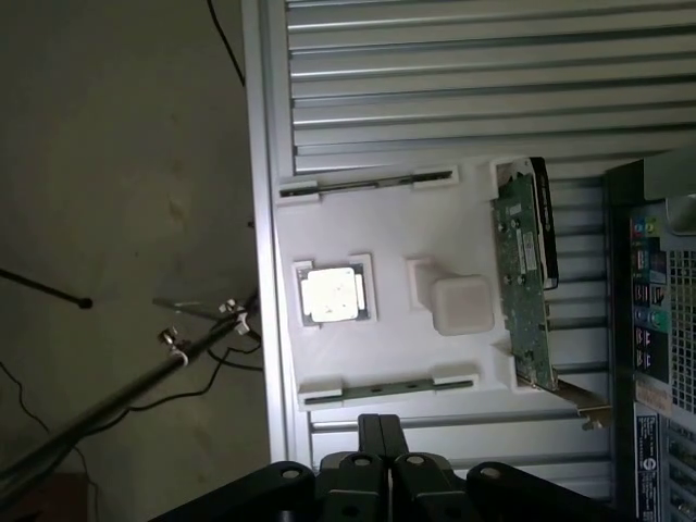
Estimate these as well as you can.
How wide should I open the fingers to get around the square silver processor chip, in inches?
2.0

